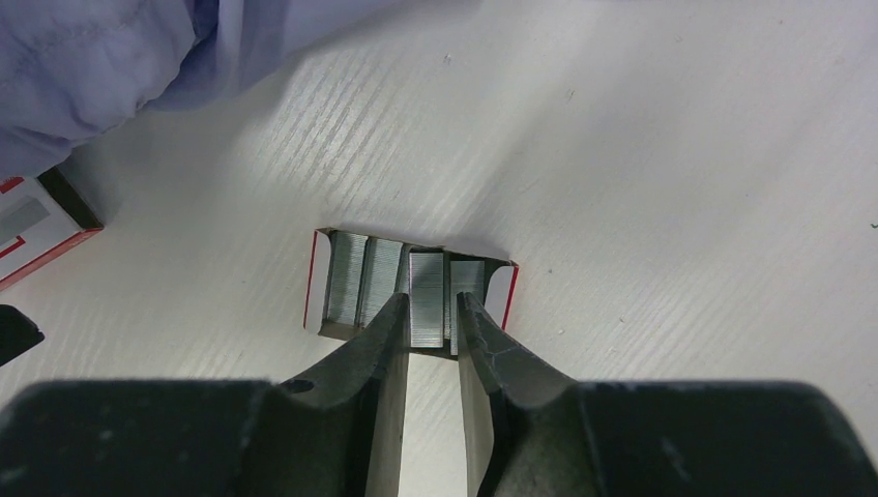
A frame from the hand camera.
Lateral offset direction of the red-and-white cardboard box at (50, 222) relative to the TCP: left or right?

For alignment with the red-and-white cardboard box at (50, 222), the direction of travel is left.

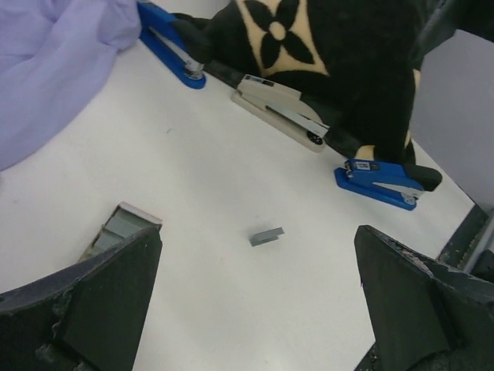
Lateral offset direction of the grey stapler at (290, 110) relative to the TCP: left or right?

For alignment with the grey stapler at (290, 110), the direction of travel is right.

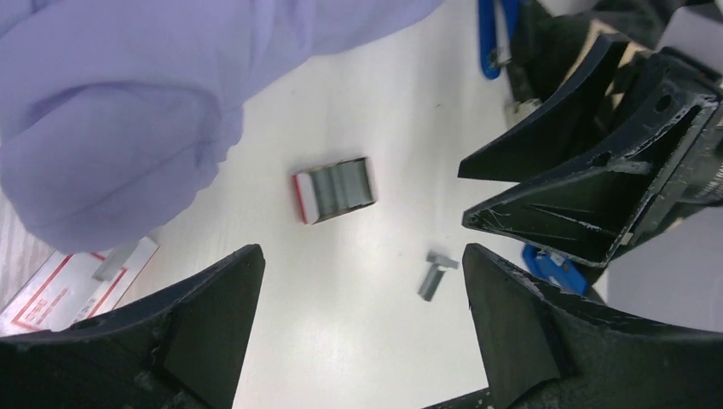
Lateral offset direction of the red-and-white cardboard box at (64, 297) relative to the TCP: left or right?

For alignment with the red-and-white cardboard box at (64, 297), the direction of travel is left.

